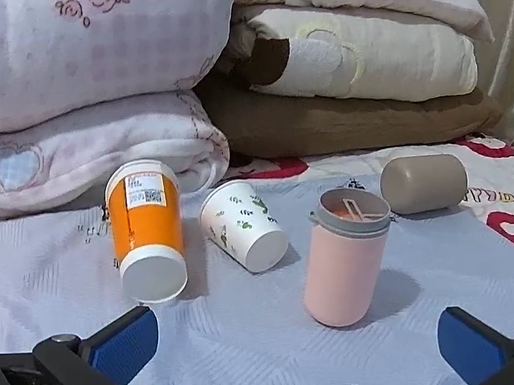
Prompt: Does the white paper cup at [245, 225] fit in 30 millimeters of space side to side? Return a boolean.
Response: false

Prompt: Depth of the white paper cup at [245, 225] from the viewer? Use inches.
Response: It's about 17.1 inches away.

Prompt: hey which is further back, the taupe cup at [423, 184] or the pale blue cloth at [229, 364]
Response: the taupe cup

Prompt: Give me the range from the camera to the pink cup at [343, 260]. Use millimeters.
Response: It's about 349 millimeters away.

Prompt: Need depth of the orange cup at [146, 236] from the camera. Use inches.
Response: About 14.8 inches from the camera.

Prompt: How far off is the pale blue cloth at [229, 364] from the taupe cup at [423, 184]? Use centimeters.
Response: Best guess: 35.0 centimeters.

